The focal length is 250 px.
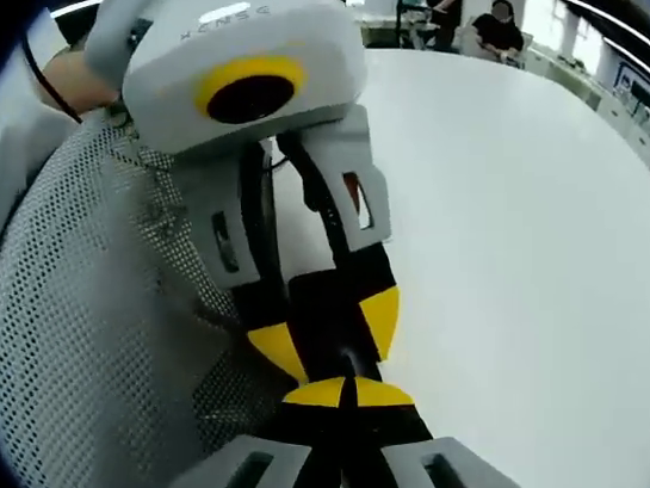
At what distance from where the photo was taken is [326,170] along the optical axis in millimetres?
100

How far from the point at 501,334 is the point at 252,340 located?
6.37 inches

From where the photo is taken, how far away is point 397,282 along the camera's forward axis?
16.7 centimetres

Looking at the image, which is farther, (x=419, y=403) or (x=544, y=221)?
(x=544, y=221)

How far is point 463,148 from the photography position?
0.247 meters

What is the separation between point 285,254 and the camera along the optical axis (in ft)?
0.628

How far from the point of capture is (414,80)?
383mm

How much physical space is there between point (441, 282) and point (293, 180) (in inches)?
6.36

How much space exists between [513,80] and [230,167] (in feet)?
2.562

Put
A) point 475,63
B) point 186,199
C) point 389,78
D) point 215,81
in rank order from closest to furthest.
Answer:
point 215,81
point 186,199
point 389,78
point 475,63

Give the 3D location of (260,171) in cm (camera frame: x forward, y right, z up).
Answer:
(12.0, -3.3, 3.7)

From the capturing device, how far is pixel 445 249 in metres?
0.176

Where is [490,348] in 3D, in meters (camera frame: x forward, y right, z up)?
(0.130, 0.109, -0.070)

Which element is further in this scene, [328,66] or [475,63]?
[475,63]

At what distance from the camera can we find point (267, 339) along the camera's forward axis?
129 mm

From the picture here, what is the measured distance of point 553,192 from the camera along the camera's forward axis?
199 millimetres

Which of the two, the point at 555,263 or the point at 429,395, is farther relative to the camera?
the point at 555,263

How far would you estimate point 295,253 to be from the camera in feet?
0.627

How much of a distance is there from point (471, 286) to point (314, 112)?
0.154 meters

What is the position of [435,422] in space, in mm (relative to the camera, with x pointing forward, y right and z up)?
(111, 64, -107)

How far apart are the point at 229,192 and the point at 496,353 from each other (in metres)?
0.183

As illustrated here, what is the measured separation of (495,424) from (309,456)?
0.443ft

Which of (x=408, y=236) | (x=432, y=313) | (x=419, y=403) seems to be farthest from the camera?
(x=408, y=236)
